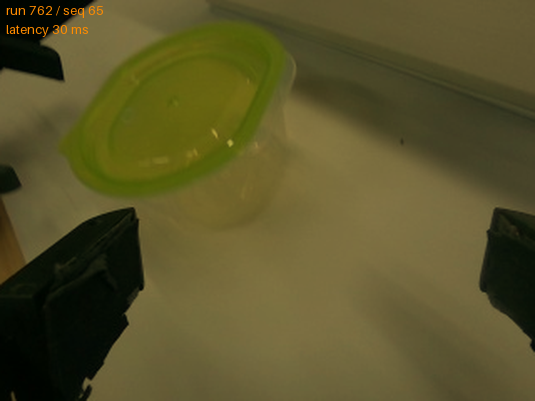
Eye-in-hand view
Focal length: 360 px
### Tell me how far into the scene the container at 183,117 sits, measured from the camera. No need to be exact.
16 centimeters.

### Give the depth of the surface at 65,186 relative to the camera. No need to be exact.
26 centimeters.

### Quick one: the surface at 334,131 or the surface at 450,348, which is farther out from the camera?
The surface at 334,131.

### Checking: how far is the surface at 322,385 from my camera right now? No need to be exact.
14 centimeters.

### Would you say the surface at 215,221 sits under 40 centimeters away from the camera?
Yes.

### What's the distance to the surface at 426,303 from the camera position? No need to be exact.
14 centimeters.

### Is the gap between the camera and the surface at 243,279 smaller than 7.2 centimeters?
No.

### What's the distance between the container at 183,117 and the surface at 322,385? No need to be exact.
12 centimeters.

